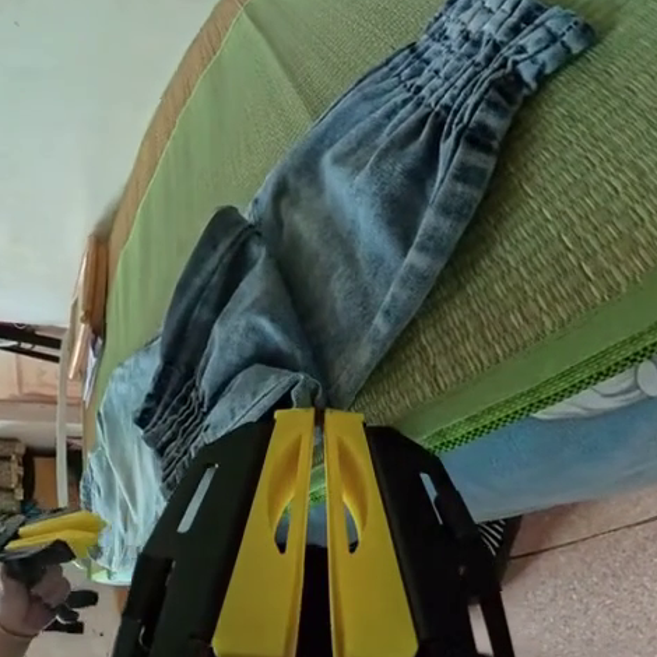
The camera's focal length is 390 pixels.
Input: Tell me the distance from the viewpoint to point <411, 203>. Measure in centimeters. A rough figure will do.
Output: 22 centimeters
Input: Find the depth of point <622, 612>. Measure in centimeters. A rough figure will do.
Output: 52 centimeters
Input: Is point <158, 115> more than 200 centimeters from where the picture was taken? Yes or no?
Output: no
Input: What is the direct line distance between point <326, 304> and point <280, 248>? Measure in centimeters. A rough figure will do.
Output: 8 centimeters
